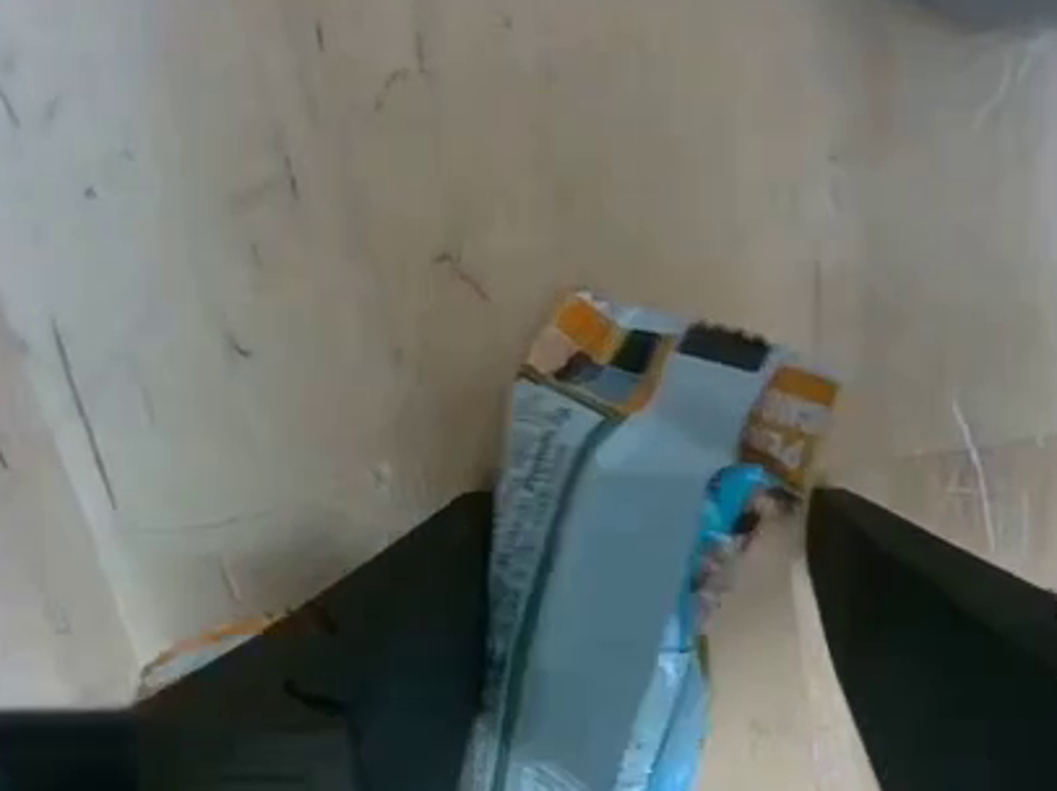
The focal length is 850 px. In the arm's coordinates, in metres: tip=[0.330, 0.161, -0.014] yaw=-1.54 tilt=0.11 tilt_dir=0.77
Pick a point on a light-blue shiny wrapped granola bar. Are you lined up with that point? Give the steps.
Light-blue shiny wrapped granola bar: pixel (623, 526)
Where the gripper would land: (672, 533)
Error right in the image: about -0.005 m
Error up in the image: about 0.010 m
Image right, in the arm's axes = (cos(yaw), sin(yaw)) = (cos(-1.54), sin(-1.54)) = (0.031, -1.000)
Image up, in the arm's axes = (-sin(yaw), cos(yaw)) = (1.000, 0.031)
Move = error right * image right + error up * image up = -0.005 * (0.031, -1.000) + 0.010 * (1.000, 0.031) = (0.010, 0.005) m
Target = tip + move = (0.330, 0.161) + (0.010, 0.005) = (0.340, 0.166) m
Distance to move = sqrt(0.010^2 + 0.005^2) = 0.011 m
Lined up (within 0.02 m)? 0.011 < 0.02, so yes
